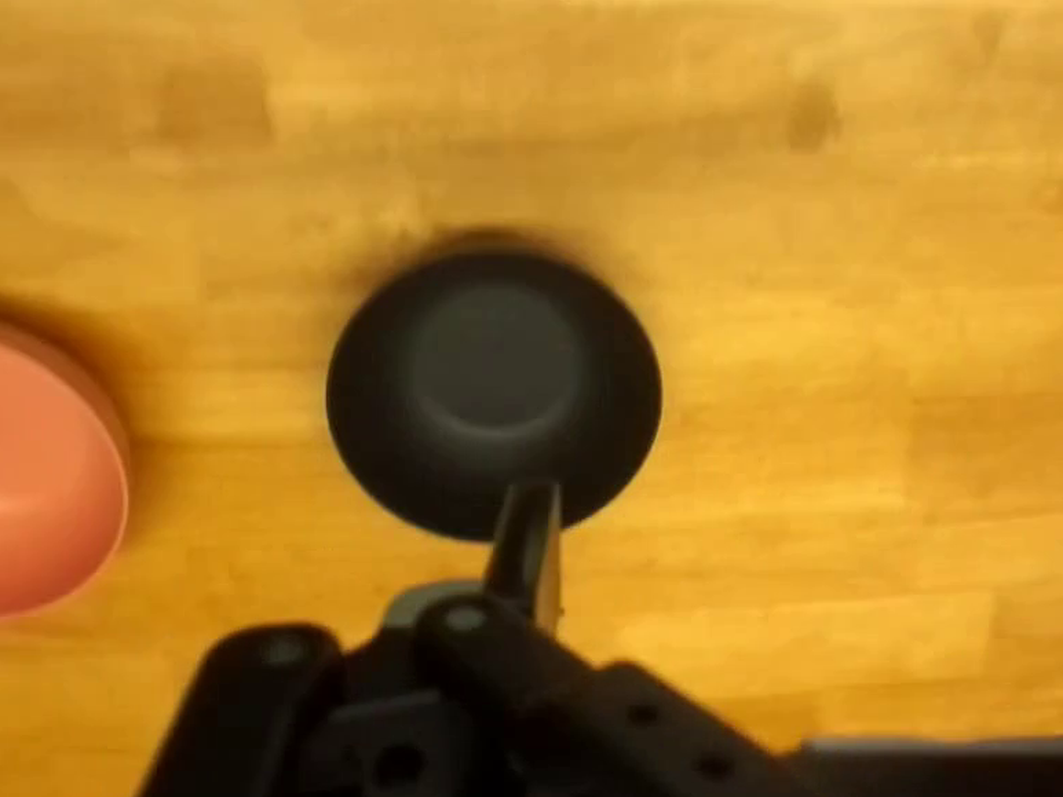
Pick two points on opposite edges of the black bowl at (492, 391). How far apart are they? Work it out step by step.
Physical size: about 17.4 cm
Opposite edges: (329, 425), (656, 361)
Size in pixels = sqrt((656 - 329)^2 + (425 - 361)^2) = 333 px
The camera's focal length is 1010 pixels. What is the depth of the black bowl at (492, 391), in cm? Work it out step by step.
Distance = focal length * physical size / size in pixels = 1010 * 17.4 / 333 = 52.8 cm
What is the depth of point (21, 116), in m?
0.496
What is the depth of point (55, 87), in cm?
49.3
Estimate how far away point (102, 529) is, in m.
0.564
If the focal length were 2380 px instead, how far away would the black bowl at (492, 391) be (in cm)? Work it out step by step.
Distance = focal length * physical size / size in pixels = 2380 * 17.4 / 333 = 124.4 cm
